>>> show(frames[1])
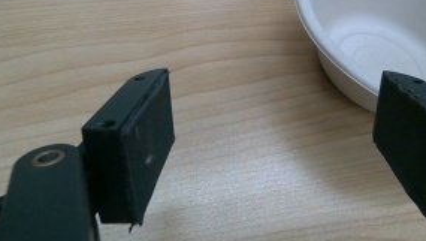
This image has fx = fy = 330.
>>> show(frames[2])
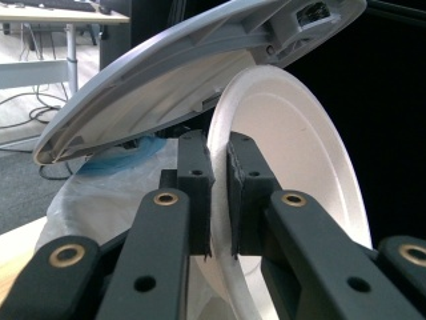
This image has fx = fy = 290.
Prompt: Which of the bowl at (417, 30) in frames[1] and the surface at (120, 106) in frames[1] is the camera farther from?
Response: bowl at (417, 30) in frames[1]

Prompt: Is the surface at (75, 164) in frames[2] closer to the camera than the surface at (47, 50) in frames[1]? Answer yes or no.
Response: no

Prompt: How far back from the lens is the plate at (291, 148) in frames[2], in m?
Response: 0.212

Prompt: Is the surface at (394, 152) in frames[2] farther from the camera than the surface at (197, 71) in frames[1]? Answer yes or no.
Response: yes

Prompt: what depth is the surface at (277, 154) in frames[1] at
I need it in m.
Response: 0.157

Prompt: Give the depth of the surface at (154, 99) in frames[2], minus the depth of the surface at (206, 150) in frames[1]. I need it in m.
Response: 0.049

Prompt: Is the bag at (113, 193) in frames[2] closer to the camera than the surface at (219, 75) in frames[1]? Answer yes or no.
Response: no

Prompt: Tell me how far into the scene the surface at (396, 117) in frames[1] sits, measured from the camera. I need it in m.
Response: 0.089

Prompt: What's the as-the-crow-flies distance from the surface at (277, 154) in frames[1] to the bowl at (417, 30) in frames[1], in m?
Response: 0.134

